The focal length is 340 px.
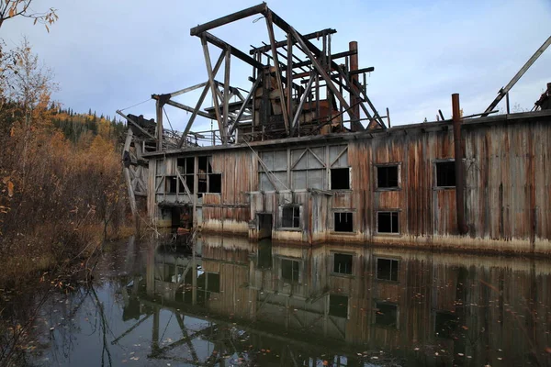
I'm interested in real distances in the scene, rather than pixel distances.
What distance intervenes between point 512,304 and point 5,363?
958 cm

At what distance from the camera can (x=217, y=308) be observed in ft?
25.9

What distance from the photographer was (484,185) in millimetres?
14859

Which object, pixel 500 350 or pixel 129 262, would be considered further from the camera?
pixel 129 262

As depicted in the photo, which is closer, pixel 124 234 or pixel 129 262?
pixel 129 262

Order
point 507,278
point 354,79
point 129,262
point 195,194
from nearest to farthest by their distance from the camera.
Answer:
point 507,278
point 129,262
point 195,194
point 354,79

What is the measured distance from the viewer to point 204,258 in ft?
46.3

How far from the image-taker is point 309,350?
581 centimetres

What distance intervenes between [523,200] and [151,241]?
58.4 feet

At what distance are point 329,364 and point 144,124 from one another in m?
27.1

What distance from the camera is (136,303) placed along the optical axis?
8398mm

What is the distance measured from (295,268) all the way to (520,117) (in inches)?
444

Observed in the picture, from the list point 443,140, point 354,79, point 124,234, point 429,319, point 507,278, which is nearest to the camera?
point 429,319

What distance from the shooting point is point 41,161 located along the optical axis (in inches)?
467

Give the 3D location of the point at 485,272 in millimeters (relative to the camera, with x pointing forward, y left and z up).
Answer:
(10969, -6867, -2930)

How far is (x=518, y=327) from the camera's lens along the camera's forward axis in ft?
20.9

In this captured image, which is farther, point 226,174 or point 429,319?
point 226,174

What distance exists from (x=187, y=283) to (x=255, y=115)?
1919 cm

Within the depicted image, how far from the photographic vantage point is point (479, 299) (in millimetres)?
8102

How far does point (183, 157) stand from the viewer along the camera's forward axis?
23719mm

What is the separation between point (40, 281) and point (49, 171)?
5004mm

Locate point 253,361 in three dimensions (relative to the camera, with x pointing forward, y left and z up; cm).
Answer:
(538, 35, -287)

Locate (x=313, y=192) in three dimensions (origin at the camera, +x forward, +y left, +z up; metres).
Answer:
(16.64, -1.89, -0.43)
